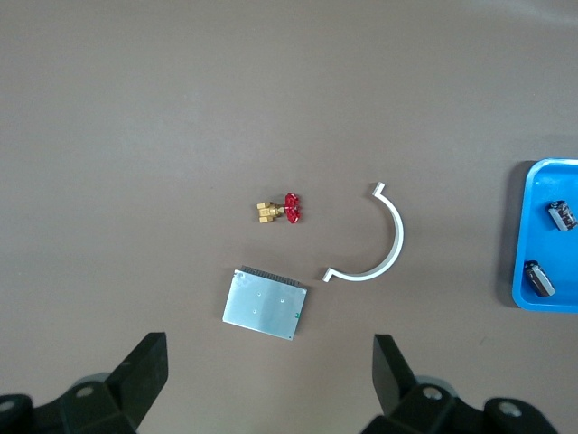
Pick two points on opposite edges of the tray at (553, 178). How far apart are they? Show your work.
Actual size ≈ 26.1 cm
Edge pixels: (545, 159), (545, 310)
Size in pixels = 310 - 159 = 151 px
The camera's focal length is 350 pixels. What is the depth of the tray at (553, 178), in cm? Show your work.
Depth = focal length * actual size / size in pixels = 350 * 26.1 / 151 = 60.5 cm
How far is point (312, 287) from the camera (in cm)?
64.7
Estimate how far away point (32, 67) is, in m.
0.617
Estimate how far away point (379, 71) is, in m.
0.598
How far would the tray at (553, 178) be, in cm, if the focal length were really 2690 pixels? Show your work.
Depth = focal length * actual size / size in pixels = 2690 * 26.1 / 151 = 465.0 cm
